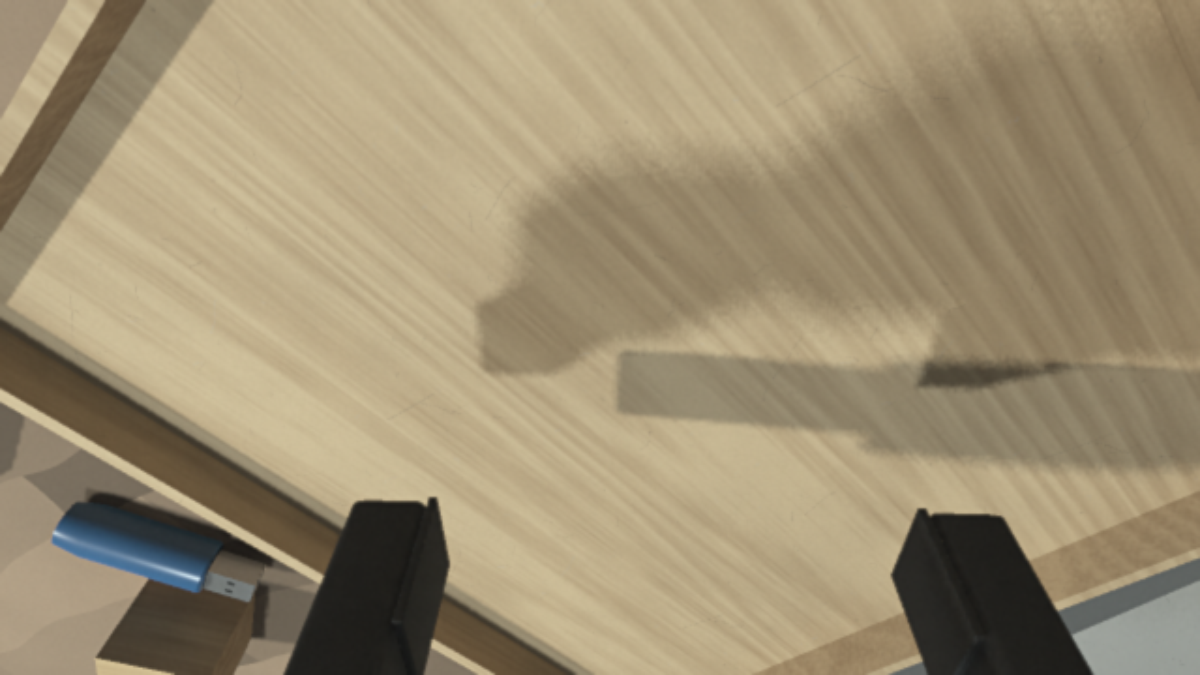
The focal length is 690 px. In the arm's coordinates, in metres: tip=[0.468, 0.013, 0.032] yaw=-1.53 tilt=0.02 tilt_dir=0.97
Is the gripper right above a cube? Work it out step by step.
Cube: at (179, 634)
Where the gripper would land: (663, 375)
Gap right in the image ≈ -0.120 m
Gap up in the image ≈ -0.077 m
Image right, in the arm's axes = (cos(yaw), sin(yaw)) = (cos(-1.53), sin(-1.53)) = (0.041, -0.999)
Image up, in the arm's axes = (-sin(yaw), cos(yaw)) = (0.999, 0.041)
Move = gap right × image right + gap up × image up = -0.120 × (0.041, -0.999) + (-0.077) × (0.999, 0.041) = (-0.082, 0.117) m
Goal = tip + move = (0.468, 0.013) + (-0.082, 0.117) = (0.386, 0.130) m
Distance to move = √((-0.082)² + 0.117²) = 0.143 m
Lined up (within 0.02 m)? 0.143 ≥ 0.02, so no
